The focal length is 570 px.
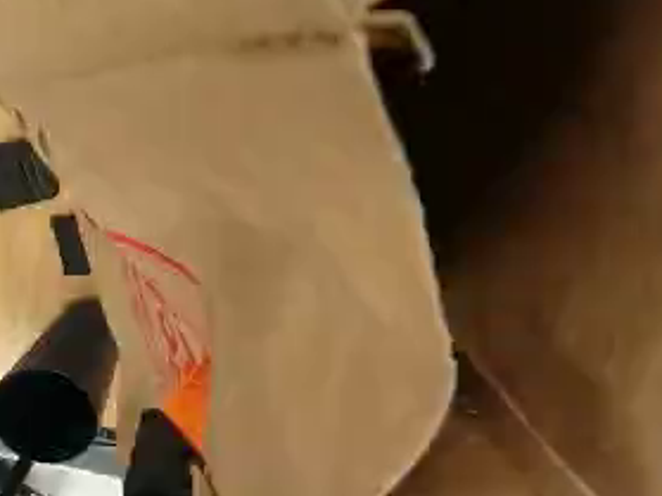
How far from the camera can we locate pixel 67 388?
19.26 inches

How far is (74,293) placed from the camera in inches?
21.57

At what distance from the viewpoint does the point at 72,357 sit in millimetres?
426

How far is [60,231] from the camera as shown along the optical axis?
1.712 feet

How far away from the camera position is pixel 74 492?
836 mm

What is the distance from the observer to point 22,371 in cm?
39.3
